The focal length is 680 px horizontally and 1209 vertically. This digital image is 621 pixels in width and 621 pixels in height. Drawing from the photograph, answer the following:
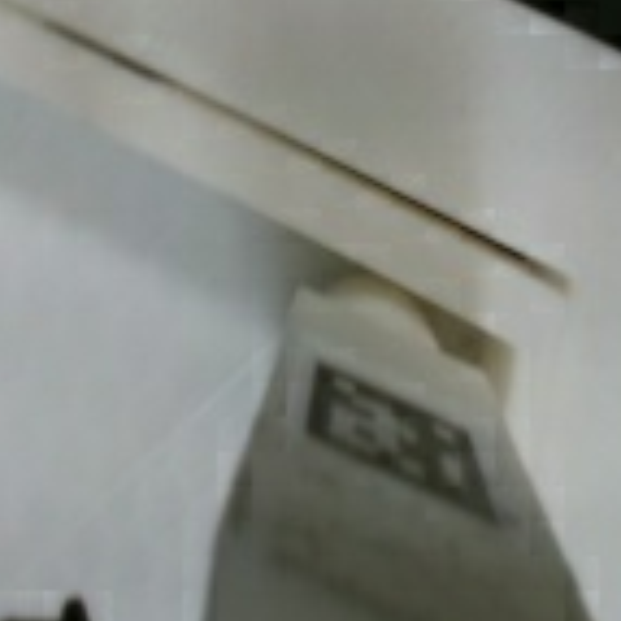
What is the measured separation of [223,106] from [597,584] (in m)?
0.07

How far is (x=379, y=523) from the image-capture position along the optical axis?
0.201 feet

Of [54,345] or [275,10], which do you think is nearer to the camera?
[275,10]

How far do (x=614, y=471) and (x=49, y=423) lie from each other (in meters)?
0.11

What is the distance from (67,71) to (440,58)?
2.32 inches

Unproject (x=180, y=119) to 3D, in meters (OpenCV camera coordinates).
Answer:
(-0.021, -0.017, 0.109)

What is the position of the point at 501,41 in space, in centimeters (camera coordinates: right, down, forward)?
(2.9, -2.3, 10.5)

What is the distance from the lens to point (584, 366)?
10.9 cm

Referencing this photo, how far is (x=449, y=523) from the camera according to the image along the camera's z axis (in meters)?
0.07

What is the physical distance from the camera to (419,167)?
0.352 feet

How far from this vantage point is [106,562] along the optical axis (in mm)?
143

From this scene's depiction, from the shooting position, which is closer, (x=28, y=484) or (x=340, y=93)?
(x=340, y=93)

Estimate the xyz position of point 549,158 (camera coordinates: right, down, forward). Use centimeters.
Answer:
(3.7, -1.3, 10.6)

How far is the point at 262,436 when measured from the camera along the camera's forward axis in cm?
6.7

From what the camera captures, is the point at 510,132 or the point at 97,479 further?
the point at 97,479

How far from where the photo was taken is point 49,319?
0.14 meters

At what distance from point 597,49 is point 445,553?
64 millimetres

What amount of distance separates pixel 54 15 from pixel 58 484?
0.189ft

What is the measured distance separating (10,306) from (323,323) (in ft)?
0.23

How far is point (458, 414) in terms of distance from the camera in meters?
0.09

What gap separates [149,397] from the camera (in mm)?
139
